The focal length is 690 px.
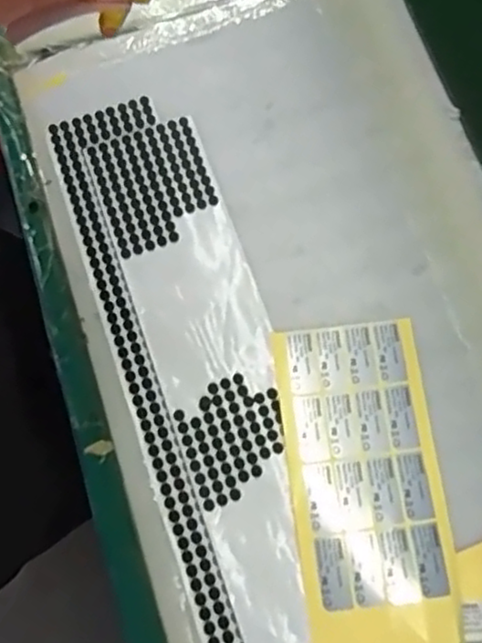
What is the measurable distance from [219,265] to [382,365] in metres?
0.17

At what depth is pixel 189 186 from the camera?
64.5cm

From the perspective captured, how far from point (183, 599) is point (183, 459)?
0.349ft

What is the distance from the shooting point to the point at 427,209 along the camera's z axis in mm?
630

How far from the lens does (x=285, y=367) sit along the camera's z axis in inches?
23.98

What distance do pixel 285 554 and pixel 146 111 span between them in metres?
0.42

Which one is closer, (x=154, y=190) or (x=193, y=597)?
(x=193, y=597)

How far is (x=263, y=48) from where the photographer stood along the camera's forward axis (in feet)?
2.20

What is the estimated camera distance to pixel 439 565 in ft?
1.87

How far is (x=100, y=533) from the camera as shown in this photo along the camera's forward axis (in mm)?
606

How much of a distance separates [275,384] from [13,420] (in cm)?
21.3

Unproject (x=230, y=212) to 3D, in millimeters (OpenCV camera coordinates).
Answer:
(-9, -102, 639)

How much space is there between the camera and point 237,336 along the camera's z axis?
61.7 centimetres

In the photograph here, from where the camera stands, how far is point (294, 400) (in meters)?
0.60

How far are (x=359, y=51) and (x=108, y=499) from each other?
0.48m

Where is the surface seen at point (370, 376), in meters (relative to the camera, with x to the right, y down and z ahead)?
(0.113, 0.047, 0.607)

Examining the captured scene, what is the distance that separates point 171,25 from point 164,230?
0.738 ft

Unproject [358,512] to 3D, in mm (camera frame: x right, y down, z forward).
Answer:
(96, 153, 579)

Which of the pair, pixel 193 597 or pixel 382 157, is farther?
pixel 382 157

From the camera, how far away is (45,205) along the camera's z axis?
647 millimetres
